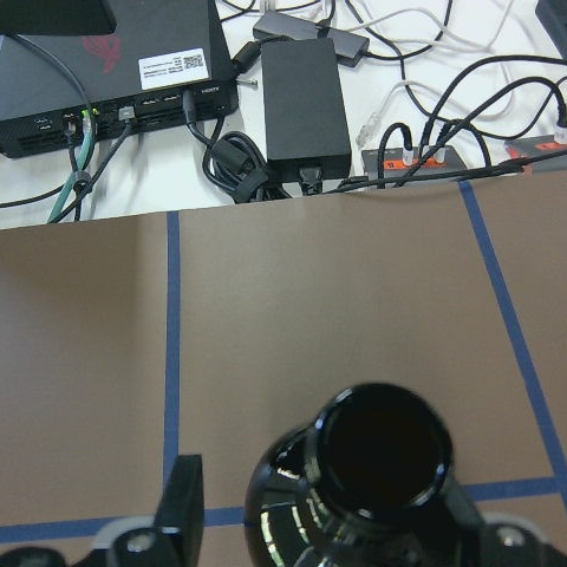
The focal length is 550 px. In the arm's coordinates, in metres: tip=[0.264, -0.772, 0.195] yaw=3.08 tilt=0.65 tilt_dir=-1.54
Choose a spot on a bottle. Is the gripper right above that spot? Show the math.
Bottle: pixel (351, 490)
Where the gripper would land: (304, 481)
Gap right in the picture ≈ 0.010 m
Gap up in the picture ≈ -0.011 m
Picture right, in the arm's axes = (cos(yaw), sin(yaw)) = (cos(3.08), sin(3.08)) = (-0.998, 0.062)
Picture up, in the arm's axes = (-sin(yaw), cos(yaw)) = (-0.062, -0.998)
Move = gap right × picture right + gap up × picture up = 0.010 × (-0.998, 0.062) + (-0.011) × (-0.062, -0.998) = (-0.009, 0.012) m
New position = tip + move = (0.264, -0.772) + (-0.009, 0.012) = (0.255, -0.760) m
Distance to move = √((-0.009)² + 0.012²) = 0.015 m
Lined up (within 0.02 m)? 0.015 < 0.02, so yes
